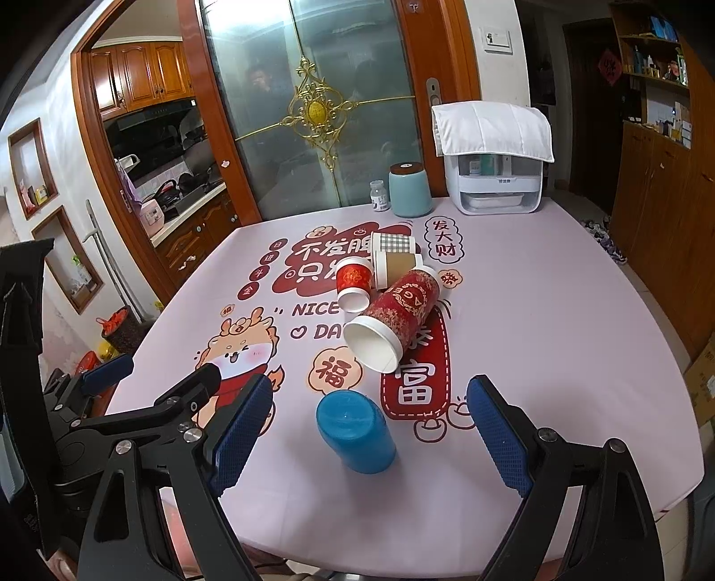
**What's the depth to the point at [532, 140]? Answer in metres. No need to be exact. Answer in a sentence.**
The range from the camera to the point at [532, 140] is 0.49 m.

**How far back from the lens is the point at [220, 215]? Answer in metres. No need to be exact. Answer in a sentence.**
The point at [220, 215] sits 1.82 m from the camera.

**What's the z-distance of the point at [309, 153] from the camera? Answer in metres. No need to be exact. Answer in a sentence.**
The distance between the lens and the point at [309, 153] is 0.79 m.

